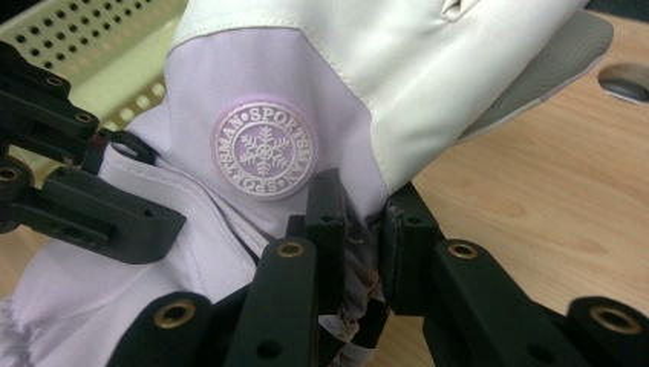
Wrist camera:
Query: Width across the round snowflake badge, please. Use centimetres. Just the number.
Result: 2.5
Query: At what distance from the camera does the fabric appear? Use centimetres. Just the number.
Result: 9.3
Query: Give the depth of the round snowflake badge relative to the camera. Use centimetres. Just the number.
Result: 8.6
